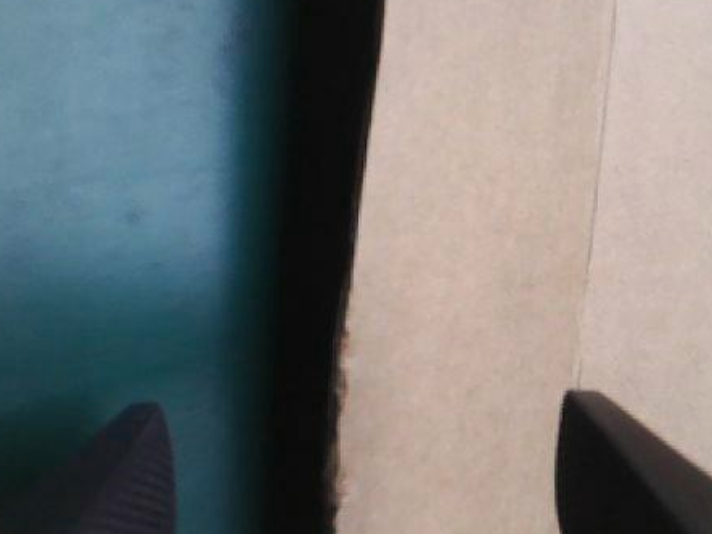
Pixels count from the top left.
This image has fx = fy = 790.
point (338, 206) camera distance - 15.3 centimetres.
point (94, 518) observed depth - 8.9 centimetres.
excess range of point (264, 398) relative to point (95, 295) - 2.2 centimetres.
